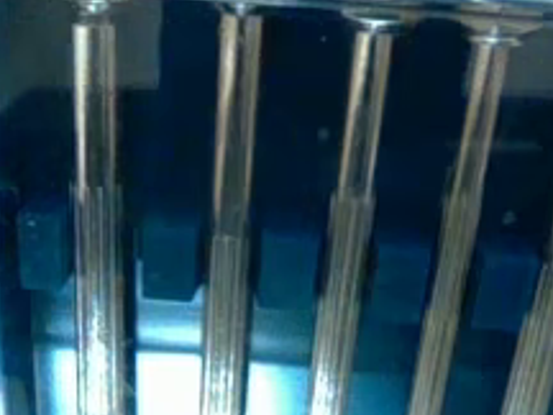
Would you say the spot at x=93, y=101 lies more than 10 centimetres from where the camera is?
no
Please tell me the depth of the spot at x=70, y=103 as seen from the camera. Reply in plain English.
The estimated depth of the spot at x=70, y=103 from the camera is 6.8 centimetres.
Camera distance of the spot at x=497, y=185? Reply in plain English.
The depth of the spot at x=497, y=185 is 6.9 centimetres.
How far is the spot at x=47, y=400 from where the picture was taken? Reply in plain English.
Relative to the camera, the spot at x=47, y=400 sits at a depth of 7.8 centimetres.
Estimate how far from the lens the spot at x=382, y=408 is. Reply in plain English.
The distance from the camera to the spot at x=382, y=408 comes out to 7.6 centimetres.
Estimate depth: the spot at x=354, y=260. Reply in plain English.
Looking through the camera, the spot at x=354, y=260 is about 7.1 centimetres away.
